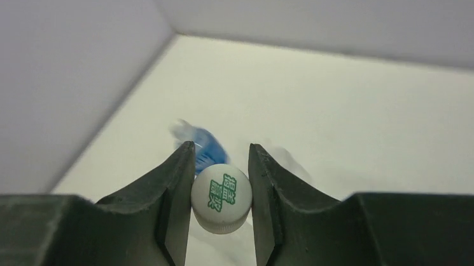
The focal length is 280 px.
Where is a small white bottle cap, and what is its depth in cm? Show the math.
Location: (222, 186)
Endpoints: (221, 164), (221, 233)
Size in pixels = 233 - 164 = 69 px
Actual size ≈ 3.1 cm
Depth = focal length * actual size / size in pixels = 280 * 3.1 / 69 = 12.6 cm
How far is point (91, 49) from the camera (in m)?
0.718
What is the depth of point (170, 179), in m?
0.092
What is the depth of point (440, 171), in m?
0.428
